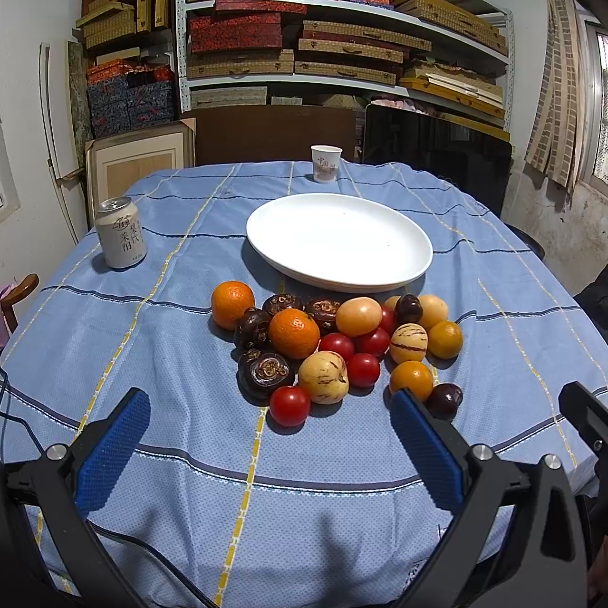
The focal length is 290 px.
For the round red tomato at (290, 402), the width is 0.03 m.
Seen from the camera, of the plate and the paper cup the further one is the paper cup.
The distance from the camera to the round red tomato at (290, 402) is 0.20 m.
